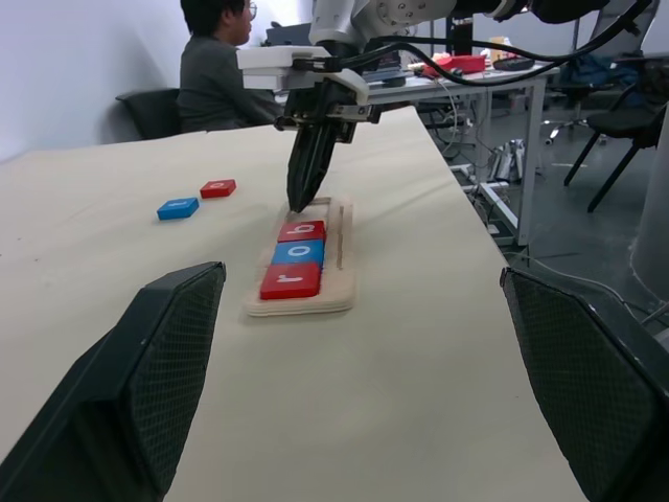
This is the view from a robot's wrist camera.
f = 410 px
- Going by depth from the camera, is the spot at pixel x=534, y=321 the nearer one relative to the red block at x=218, y=189?
(A) No (B) Yes
- B
